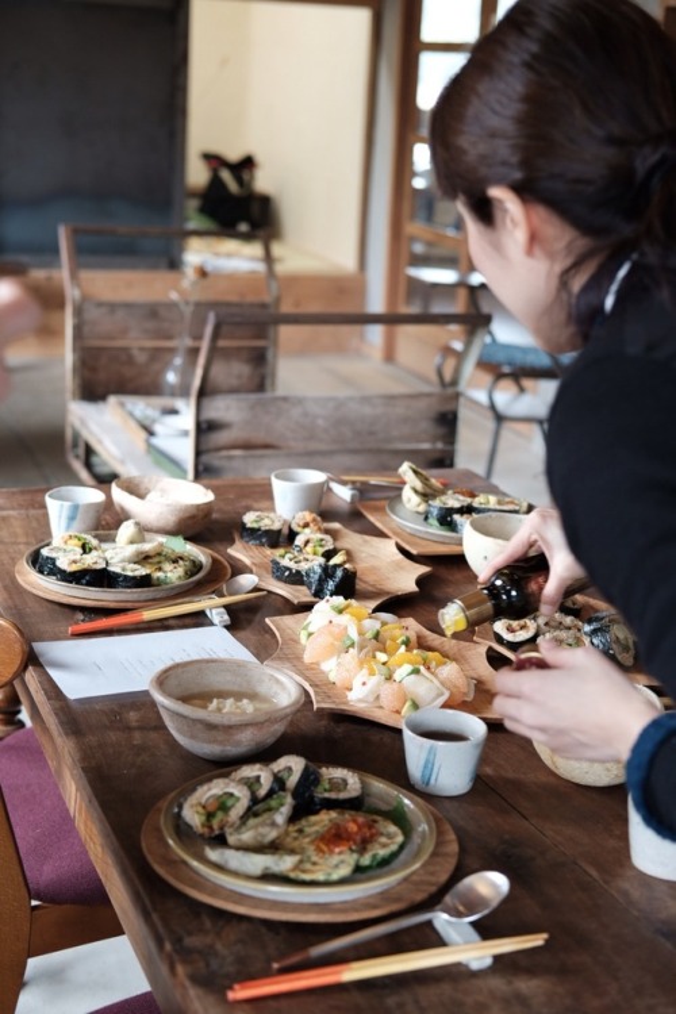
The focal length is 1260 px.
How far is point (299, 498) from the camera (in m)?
2.02
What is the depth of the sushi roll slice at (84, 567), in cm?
167.1
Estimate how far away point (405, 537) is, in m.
1.98
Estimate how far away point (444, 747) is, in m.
1.22
